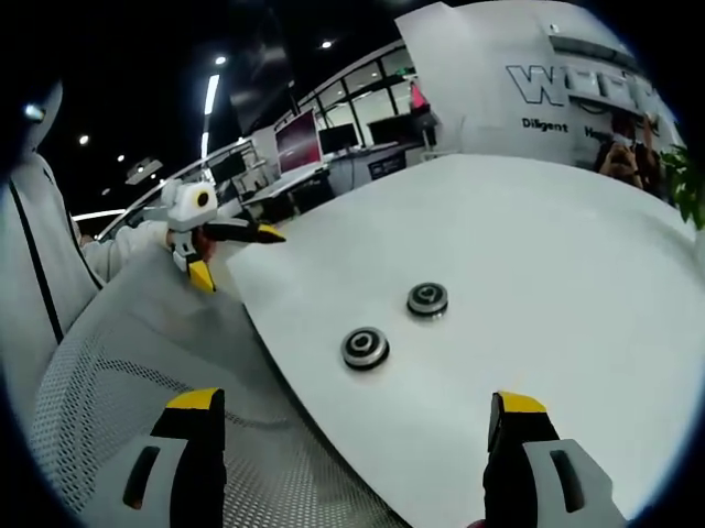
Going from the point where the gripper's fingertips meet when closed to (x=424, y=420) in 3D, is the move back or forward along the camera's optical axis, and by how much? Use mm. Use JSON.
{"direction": "forward", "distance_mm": 20}

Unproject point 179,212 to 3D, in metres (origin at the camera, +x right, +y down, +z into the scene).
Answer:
(-0.239, -0.091, 0.240)

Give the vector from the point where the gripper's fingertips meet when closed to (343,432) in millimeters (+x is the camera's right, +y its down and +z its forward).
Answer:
(-14, 59, 29)

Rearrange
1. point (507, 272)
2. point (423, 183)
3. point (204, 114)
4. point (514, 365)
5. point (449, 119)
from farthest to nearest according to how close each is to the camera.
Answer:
point (204, 114)
point (449, 119)
point (423, 183)
point (507, 272)
point (514, 365)

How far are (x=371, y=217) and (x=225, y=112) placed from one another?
4380 millimetres

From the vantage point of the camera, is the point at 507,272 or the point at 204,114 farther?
the point at 204,114

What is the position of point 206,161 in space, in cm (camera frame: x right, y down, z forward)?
(-332.7, -265.6, 393.0)

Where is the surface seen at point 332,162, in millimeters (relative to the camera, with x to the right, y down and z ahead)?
(-251, -1268, 2279)

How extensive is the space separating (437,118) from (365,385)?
2.665 m

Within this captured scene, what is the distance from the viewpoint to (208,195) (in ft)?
0.901

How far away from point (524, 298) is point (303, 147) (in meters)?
0.862

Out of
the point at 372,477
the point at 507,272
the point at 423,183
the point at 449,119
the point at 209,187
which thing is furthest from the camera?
the point at 449,119

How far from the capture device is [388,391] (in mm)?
176

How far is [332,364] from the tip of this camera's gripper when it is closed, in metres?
0.096

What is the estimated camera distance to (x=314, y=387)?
198mm

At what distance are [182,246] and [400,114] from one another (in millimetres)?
3352

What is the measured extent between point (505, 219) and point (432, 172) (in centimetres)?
49.6

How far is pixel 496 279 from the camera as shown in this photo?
240mm

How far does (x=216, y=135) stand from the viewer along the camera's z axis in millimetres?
3438

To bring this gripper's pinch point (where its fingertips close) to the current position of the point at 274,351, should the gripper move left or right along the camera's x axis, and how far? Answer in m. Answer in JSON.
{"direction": "left", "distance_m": 0.097}

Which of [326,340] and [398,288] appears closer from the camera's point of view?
[326,340]

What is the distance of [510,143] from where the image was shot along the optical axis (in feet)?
5.120

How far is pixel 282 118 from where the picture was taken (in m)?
3.997

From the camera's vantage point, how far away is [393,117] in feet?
8.745

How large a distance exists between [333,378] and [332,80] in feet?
14.860

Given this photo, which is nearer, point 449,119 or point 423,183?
point 423,183

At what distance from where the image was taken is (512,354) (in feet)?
0.528
